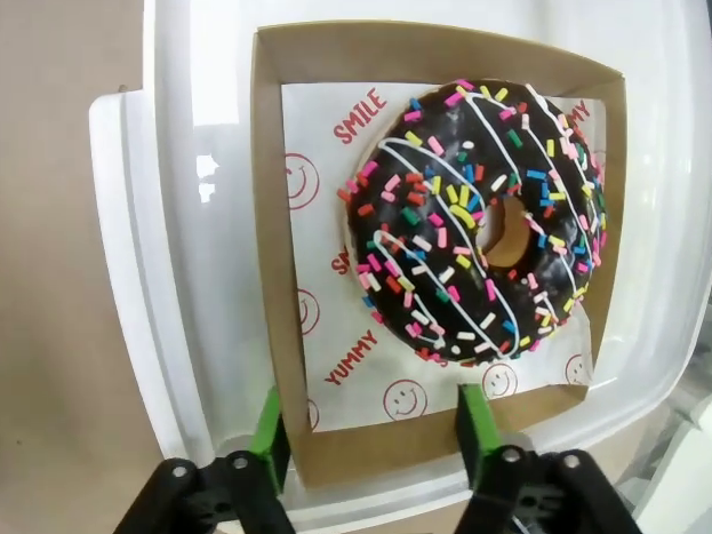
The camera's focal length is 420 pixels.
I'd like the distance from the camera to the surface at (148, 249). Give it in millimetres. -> 104mm.
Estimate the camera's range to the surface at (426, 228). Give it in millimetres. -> 114mm.
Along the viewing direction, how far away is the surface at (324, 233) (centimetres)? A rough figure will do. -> 14cm.
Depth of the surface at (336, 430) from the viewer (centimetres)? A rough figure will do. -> 15cm.
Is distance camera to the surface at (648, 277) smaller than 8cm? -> Nope.
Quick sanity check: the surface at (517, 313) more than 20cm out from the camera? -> Nope.
